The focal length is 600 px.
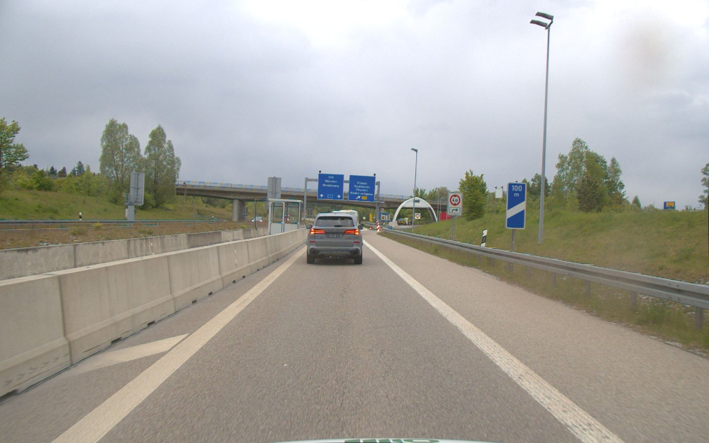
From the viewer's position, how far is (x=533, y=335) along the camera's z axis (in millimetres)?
8300

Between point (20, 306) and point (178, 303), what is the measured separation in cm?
448

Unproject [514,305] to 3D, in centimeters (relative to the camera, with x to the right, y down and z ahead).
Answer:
(289, 156, 1118)

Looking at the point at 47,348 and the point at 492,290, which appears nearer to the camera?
the point at 47,348

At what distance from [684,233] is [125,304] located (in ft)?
62.4

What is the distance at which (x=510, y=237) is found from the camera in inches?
1310

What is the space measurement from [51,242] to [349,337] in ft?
31.4

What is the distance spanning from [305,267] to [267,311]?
9237 mm

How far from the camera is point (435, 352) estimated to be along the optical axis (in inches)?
279

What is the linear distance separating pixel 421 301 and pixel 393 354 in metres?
4.76

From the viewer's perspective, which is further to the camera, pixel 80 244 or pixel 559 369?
pixel 80 244

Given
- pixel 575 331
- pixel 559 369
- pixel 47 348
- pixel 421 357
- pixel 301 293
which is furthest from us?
pixel 301 293

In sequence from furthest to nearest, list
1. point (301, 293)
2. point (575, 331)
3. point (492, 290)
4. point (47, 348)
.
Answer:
1. point (492, 290)
2. point (301, 293)
3. point (575, 331)
4. point (47, 348)

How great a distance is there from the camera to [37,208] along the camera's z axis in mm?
54643

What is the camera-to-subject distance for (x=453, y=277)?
16.6m

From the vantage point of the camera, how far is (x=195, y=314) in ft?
31.1

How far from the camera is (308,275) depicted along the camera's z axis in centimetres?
1657

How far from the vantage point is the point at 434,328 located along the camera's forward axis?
8.58 m

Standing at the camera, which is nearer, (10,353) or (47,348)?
(10,353)

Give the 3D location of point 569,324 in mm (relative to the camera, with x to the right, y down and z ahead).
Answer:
(3212, 1559, 9139)

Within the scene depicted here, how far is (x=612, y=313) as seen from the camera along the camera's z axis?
33.8 feet

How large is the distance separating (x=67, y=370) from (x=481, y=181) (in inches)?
2686

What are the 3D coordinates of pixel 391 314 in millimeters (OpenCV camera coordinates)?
(527, 1537, 9982)
